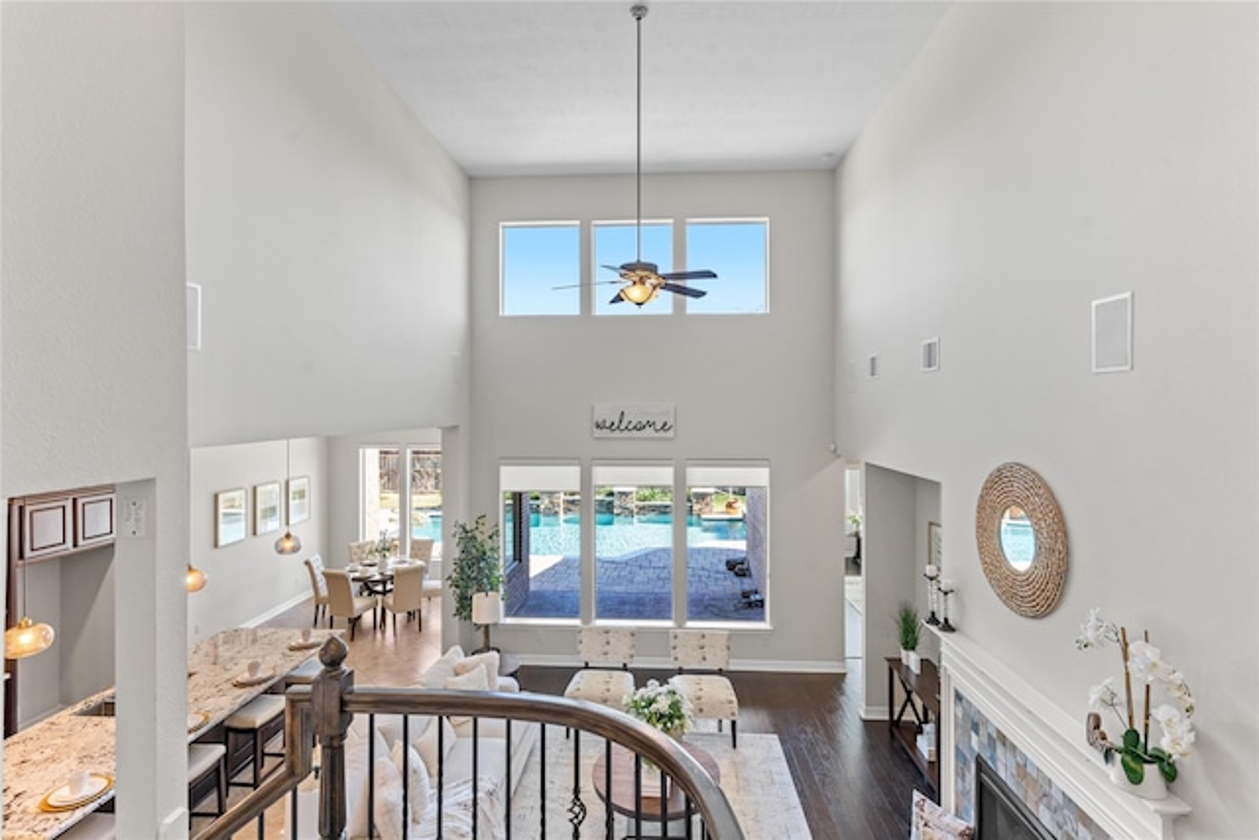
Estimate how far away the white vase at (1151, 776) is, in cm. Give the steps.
Edges: (1105, 769), (1167, 786)
Real size ≈ 23.3 cm
Size in pixels = √((1167 - 1105)² + (786 - 769)²) = 64 px
Focal length ≈ 640 px
Distance = focal length · real size / size in pixels = 640 · 23.3 / 64 = 233.0 cm
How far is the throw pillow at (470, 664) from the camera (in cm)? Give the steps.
Edges: (454, 669), (499, 669)
Real size ≈ 40.2 cm
Size in pixels = 499 - 454 = 45 px
Distance = focal length · real size / size in pixels = 640 · 40.2 / 45 = 571.7 cm
